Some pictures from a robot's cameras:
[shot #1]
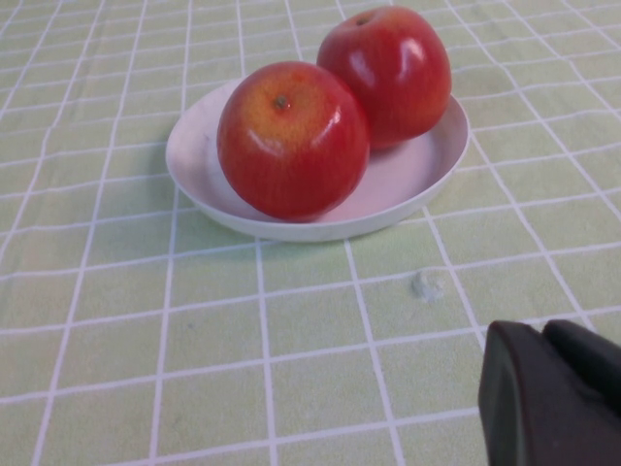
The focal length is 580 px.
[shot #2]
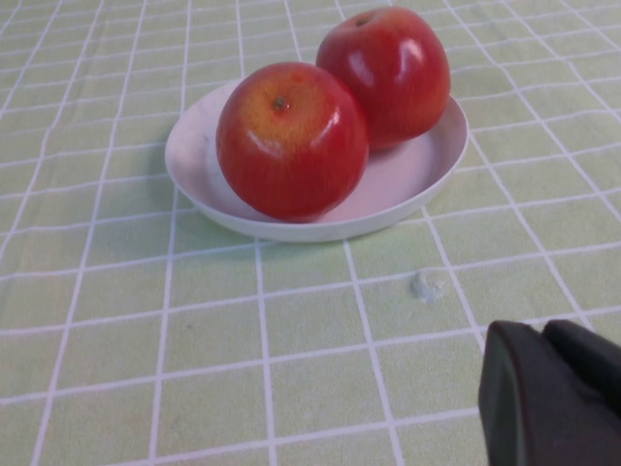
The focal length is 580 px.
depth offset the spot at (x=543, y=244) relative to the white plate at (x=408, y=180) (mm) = -46
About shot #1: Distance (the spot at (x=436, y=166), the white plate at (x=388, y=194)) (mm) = 37
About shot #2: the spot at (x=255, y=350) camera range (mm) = 271
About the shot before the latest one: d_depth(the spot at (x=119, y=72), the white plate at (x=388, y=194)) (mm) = 160
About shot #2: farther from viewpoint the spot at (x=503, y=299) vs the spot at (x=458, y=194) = spot at (x=458, y=194)
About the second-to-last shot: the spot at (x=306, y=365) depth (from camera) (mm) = 262
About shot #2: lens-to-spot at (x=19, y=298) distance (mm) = 312
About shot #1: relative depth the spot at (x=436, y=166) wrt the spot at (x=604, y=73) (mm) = -66
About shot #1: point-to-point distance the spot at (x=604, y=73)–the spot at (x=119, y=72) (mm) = 378
